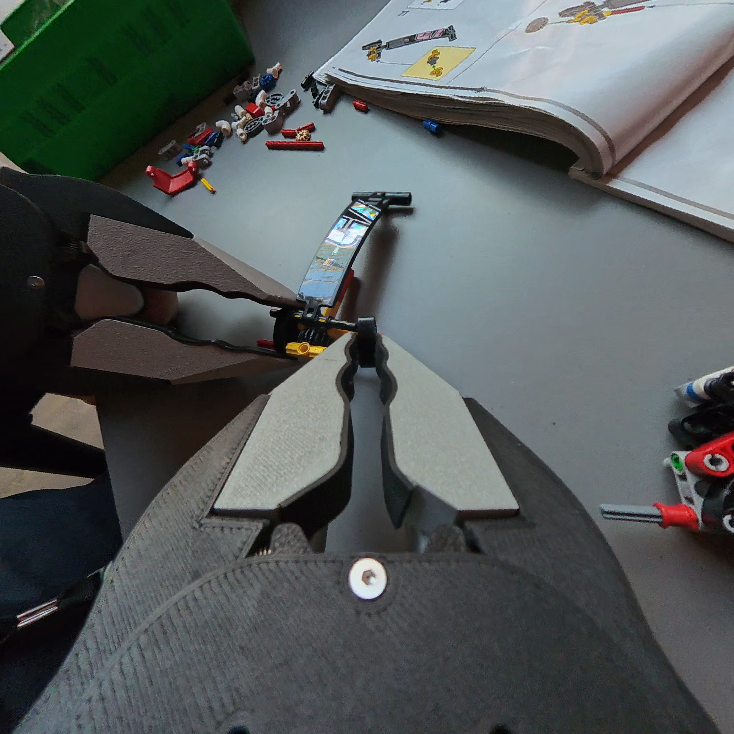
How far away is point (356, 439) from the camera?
158 mm

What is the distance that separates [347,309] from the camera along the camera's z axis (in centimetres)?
18.6

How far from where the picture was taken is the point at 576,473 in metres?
0.121

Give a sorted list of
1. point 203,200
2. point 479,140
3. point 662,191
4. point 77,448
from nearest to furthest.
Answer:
point 662,191, point 479,140, point 203,200, point 77,448

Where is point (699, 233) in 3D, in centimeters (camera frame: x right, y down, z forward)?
(14.3, -5.8, 13.3)

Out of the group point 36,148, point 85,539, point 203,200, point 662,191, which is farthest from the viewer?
point 36,148

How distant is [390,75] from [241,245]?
0.163 metres

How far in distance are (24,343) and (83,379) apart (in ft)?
0.082

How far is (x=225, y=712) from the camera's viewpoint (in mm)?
37

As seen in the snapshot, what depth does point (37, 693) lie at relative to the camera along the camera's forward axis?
159 millimetres

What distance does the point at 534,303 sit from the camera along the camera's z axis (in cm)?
14.8

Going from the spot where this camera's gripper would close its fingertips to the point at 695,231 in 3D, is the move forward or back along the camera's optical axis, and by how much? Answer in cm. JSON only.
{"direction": "back", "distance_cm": 1.9}

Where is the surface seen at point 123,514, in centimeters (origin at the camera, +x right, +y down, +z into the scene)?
(-15.4, 9.3, 19.5)

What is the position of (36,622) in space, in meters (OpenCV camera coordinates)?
(-0.187, 0.144, 0.174)

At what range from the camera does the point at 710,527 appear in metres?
0.090

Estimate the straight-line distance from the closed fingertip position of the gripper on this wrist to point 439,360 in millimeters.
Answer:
39

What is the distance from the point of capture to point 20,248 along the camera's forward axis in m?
0.129

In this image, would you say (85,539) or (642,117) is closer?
(642,117)

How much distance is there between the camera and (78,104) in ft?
1.030

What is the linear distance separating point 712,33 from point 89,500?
1.609 ft

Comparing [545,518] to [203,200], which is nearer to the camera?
[545,518]

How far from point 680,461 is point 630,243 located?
0.325 feet

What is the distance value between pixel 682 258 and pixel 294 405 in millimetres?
172

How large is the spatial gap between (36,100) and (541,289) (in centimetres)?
48.9

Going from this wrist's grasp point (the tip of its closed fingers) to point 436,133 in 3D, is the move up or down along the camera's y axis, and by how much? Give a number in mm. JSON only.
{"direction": "up", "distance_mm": 142}

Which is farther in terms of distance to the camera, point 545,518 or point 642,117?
point 642,117

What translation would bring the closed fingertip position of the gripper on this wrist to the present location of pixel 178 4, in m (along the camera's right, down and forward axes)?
(-0.171, -0.315, 0.127)
